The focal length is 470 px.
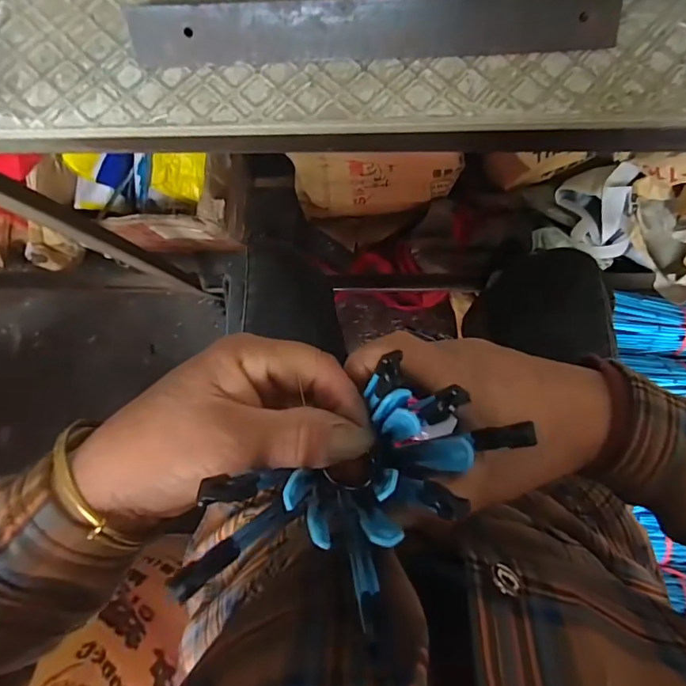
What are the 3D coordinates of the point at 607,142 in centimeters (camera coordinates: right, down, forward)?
(19.3, -14.8, 31.0)

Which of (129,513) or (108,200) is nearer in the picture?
(129,513)

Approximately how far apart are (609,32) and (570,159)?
1.970 feet

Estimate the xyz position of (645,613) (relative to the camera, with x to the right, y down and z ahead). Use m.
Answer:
(0.135, 0.118, 0.213)

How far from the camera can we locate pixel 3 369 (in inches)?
44.75

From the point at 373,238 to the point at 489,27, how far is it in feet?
2.461

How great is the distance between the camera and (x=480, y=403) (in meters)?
0.212

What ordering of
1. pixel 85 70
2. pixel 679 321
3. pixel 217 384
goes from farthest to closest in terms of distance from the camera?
pixel 679 321
pixel 85 70
pixel 217 384

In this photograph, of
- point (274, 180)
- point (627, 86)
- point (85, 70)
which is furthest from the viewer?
point (274, 180)

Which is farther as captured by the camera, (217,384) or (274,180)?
(274,180)

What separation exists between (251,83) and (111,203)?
71.7cm

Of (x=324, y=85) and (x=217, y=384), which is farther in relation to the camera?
(x=324, y=85)

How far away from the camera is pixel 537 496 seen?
38.7 cm

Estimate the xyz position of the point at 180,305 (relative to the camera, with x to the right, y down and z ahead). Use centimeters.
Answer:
(-35.8, -9.4, 107.9)

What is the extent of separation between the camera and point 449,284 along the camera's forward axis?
97.0cm

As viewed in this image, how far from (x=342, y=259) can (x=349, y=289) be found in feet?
0.256

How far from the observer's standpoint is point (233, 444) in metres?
0.192

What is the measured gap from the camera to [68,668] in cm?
47.8

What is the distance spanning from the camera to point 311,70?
0.297 m

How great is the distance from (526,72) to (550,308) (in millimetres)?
286

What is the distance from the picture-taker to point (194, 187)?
910 mm

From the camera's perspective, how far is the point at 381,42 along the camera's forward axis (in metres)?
0.287
